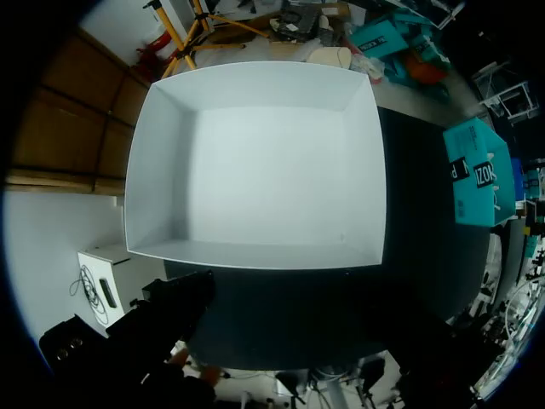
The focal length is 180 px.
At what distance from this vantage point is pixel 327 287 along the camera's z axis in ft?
1.131

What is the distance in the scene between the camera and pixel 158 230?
0.968 ft

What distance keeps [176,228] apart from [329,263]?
1.017 feet

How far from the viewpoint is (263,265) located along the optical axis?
0.220 metres

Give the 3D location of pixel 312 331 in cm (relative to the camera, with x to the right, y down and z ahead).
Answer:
(8.2, 28.5, 34.6)

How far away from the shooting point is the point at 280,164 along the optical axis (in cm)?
34.3

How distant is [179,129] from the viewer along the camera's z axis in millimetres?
334

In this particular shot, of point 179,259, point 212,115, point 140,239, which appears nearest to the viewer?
point 179,259

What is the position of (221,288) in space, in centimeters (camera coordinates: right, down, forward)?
(-11.9, 16.7, 34.5)

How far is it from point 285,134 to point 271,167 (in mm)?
76

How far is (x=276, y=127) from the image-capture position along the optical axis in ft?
1.122

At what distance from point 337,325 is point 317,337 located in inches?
2.25

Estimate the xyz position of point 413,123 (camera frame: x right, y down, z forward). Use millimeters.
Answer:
(370, -234, 345)

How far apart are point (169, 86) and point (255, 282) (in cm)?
42.2

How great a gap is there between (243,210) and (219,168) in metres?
0.100

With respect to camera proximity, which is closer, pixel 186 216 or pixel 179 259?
pixel 179 259

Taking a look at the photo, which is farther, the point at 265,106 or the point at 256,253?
the point at 265,106

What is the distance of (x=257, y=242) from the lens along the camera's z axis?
1.128 ft

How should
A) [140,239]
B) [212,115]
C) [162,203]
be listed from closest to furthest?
[140,239] → [162,203] → [212,115]

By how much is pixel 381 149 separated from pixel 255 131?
24.2cm

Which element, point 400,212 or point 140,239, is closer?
point 140,239

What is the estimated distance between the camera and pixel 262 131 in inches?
13.46

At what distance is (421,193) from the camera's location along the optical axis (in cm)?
34.4
